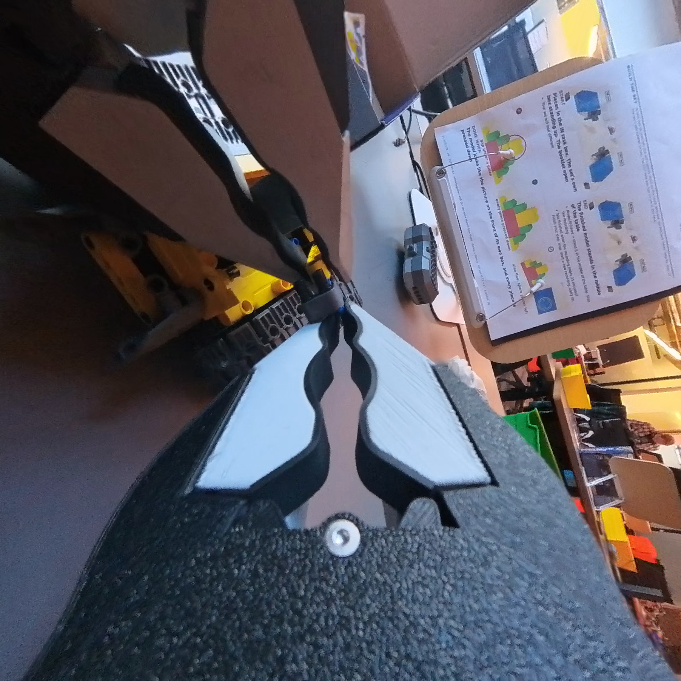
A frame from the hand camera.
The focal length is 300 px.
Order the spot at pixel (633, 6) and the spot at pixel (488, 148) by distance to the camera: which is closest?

the spot at pixel (488, 148)

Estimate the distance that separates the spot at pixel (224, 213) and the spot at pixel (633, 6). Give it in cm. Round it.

718 cm

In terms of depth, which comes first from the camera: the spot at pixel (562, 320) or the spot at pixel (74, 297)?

the spot at pixel (74, 297)

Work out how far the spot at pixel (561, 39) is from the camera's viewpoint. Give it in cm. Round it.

406 cm

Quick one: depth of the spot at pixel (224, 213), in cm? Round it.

10 cm

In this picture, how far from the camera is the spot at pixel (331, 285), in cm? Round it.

12 cm

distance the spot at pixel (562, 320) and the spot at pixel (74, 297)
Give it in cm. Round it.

49 cm

